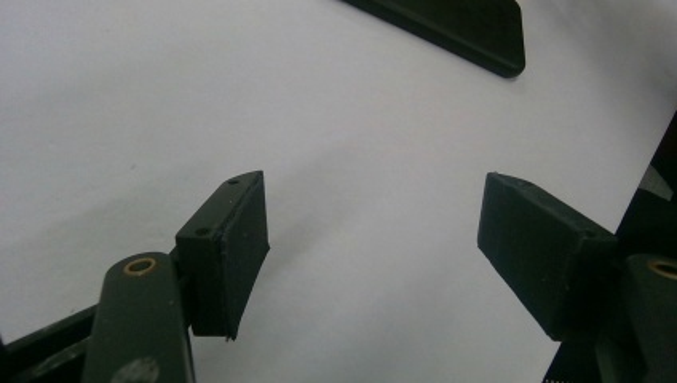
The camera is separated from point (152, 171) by 0.14 m.
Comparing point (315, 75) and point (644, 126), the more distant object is point (644, 126).
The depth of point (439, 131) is 0.20 m.
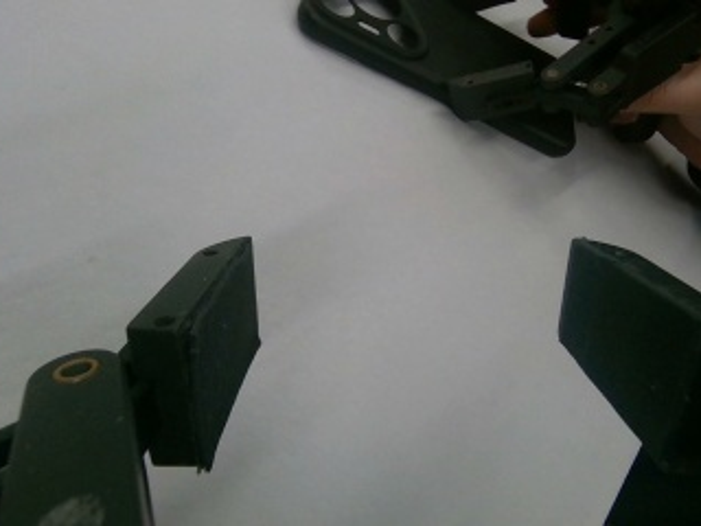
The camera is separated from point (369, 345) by 0.17 m.
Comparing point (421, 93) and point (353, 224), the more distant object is point (421, 93).
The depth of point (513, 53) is 0.27 m.
